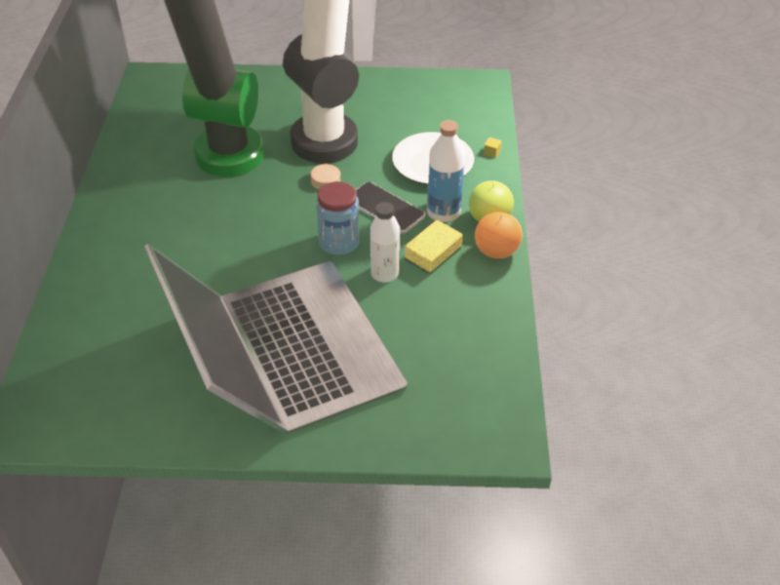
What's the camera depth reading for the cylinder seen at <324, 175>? 6.0ft, roughly.
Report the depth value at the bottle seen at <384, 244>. Its depth is about 5.2ft.
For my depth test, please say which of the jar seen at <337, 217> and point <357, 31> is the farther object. Point <357, 31> is further away.
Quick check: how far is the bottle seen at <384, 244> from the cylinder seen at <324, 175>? They're about 1.0ft apart.
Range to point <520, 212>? I'd estimate 5.9ft.
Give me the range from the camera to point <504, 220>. Close to 5.5ft.
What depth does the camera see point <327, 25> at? I'd estimate 5.6ft.
